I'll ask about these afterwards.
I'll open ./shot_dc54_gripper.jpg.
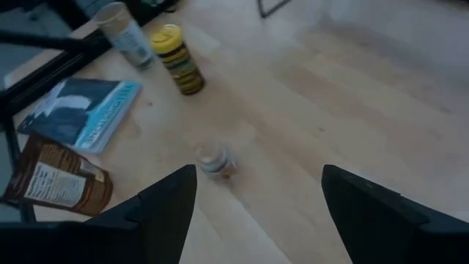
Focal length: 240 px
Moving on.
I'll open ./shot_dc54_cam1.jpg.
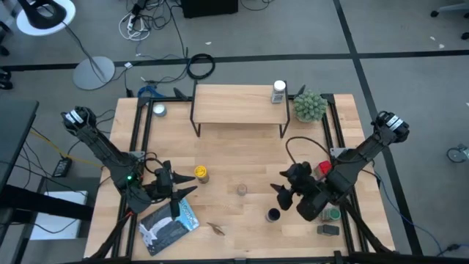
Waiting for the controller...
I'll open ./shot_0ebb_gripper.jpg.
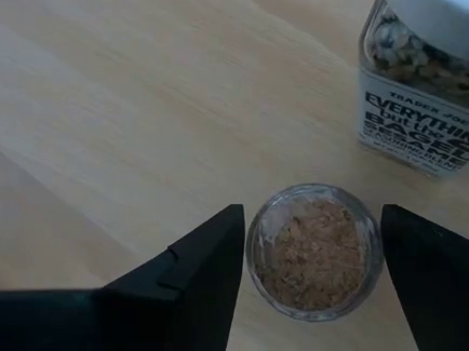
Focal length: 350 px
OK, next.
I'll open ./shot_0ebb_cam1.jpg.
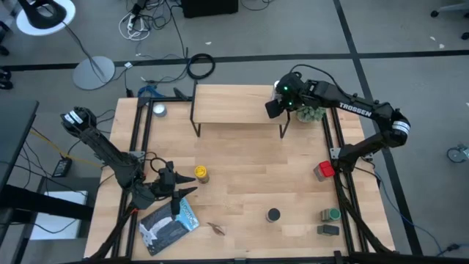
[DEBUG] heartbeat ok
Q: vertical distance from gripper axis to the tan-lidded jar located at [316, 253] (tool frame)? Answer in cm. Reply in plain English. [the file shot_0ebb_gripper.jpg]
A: That's 0.1 cm down, gripper frame.
